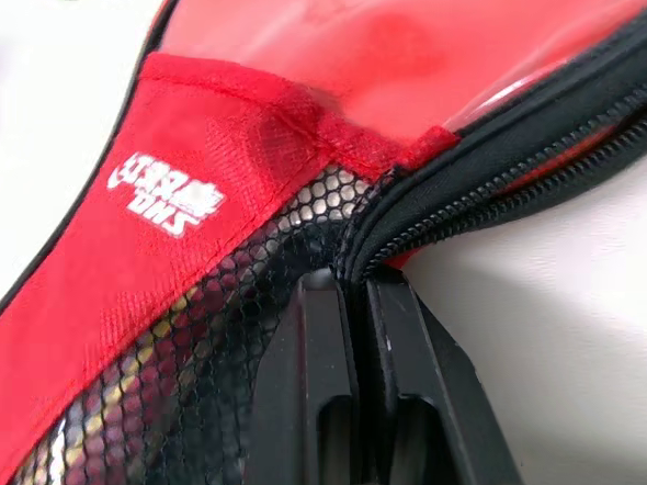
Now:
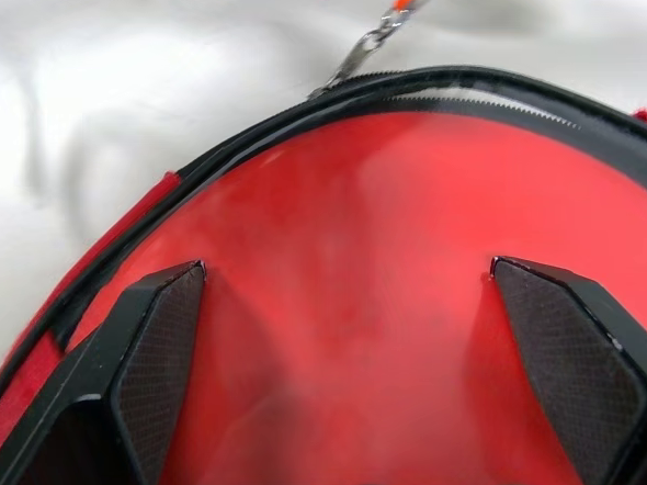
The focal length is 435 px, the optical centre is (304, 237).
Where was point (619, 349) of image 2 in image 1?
on the gripper
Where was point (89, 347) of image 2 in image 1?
on the gripper
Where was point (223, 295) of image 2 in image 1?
out of view
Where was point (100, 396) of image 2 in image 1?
on the gripper
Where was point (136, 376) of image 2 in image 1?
on the gripper
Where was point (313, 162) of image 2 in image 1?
out of view
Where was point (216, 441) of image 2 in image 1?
out of view
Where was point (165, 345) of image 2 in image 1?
on the gripper
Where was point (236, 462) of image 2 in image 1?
out of view
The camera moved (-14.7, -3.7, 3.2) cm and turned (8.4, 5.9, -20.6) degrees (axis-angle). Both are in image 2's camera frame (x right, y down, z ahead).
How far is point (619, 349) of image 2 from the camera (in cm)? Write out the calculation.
In image 1: it moves with the camera, so can't triangulate
Depth ~ 6.3 cm
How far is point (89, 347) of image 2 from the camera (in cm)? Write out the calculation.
In image 1: it moves with the camera, so can't triangulate
Depth ~ 6.5 cm
